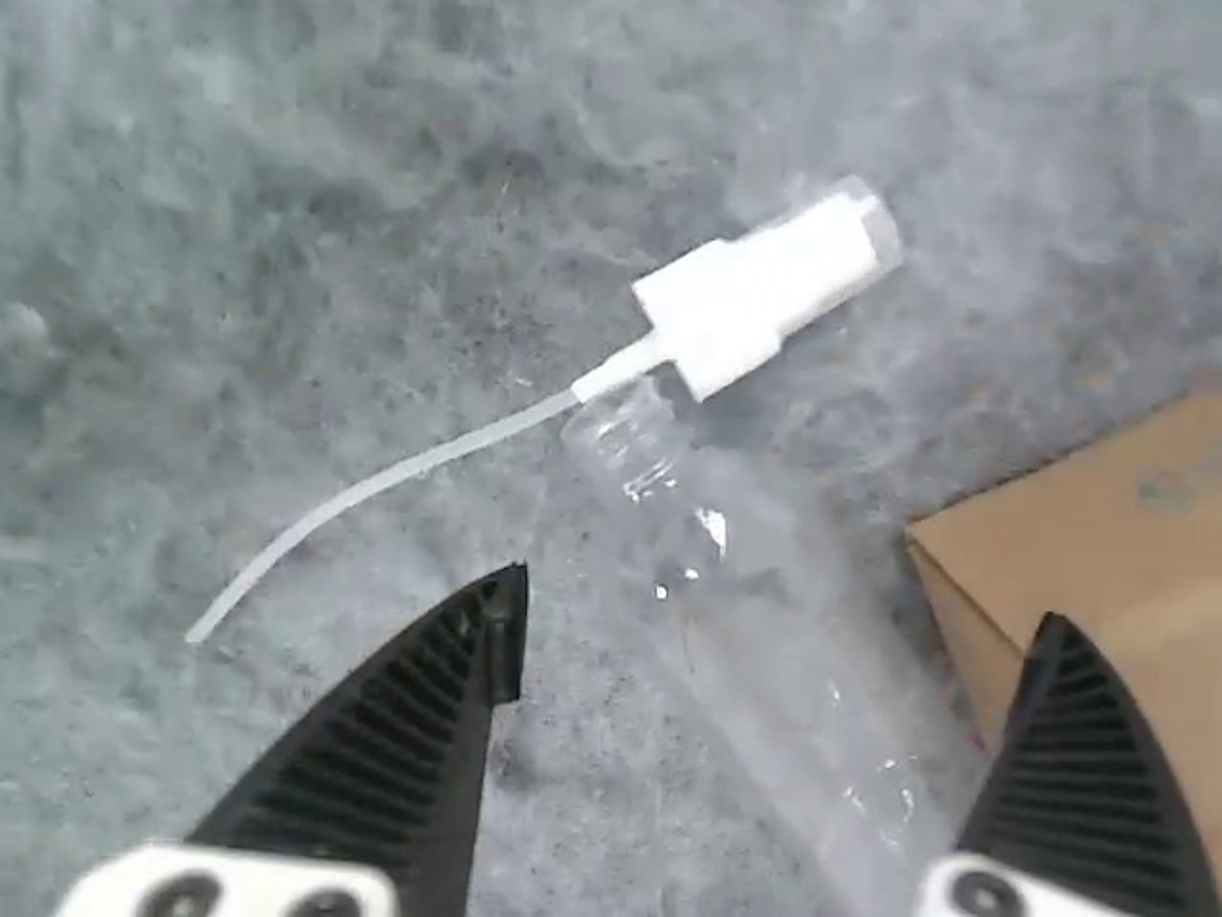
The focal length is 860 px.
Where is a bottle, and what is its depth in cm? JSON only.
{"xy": [753, 612], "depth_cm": 17.3}
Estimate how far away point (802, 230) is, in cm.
14.9
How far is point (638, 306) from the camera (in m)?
0.152
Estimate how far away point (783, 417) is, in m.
0.160
